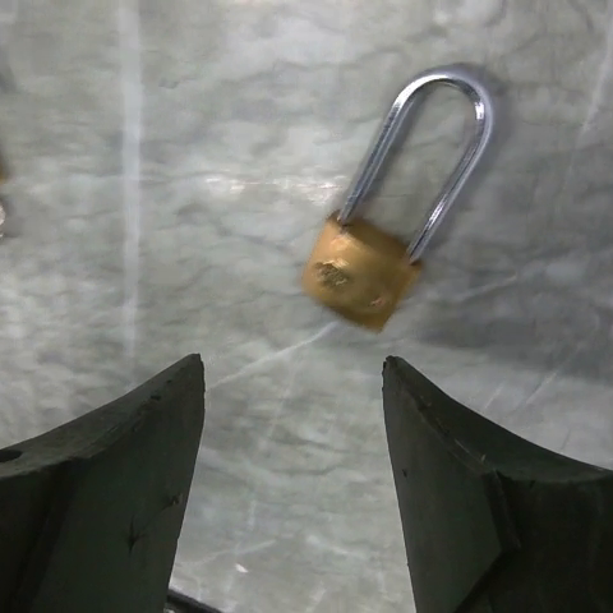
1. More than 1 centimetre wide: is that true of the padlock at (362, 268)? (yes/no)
Yes
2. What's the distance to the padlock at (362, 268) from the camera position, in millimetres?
I'd estimate 139 millimetres.
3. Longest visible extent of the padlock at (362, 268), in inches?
About 2.8 inches, I think.
